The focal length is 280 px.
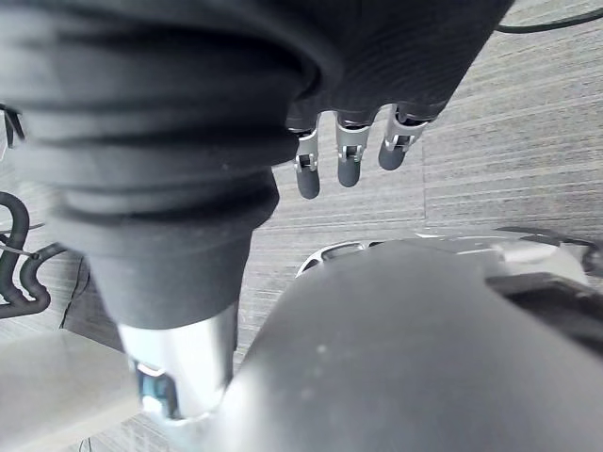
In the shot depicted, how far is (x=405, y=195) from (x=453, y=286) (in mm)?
523

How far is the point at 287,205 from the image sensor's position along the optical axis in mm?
778

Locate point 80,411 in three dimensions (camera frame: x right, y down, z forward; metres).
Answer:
(-0.607, 0.499, 0.813)

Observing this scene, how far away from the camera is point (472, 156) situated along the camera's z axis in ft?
1.770

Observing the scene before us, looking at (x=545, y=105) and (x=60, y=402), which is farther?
(x=60, y=402)

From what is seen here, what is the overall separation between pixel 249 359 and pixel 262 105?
6.7 cm

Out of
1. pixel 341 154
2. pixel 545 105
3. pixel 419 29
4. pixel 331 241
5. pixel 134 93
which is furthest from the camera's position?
pixel 331 241

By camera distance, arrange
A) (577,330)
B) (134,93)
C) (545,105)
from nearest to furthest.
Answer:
(134,93) < (577,330) < (545,105)

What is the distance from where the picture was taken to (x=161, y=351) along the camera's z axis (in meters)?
0.062

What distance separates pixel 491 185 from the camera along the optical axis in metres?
0.523

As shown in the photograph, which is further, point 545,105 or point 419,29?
point 545,105

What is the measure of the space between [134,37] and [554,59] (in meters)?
0.688

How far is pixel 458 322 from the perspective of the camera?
0.104 meters

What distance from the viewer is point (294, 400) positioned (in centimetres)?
7.8

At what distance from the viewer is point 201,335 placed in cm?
6.2

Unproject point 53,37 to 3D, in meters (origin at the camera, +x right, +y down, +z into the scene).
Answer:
(-0.030, -0.025, 0.035)

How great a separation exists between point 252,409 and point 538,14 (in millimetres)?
725

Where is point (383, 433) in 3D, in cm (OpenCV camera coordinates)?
(2.2, 4.8, 6.9)

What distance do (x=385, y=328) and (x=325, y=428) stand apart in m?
0.042

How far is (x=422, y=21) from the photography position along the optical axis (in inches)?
2.48

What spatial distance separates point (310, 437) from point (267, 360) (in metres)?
0.021

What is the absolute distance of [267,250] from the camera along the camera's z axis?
2.682 ft
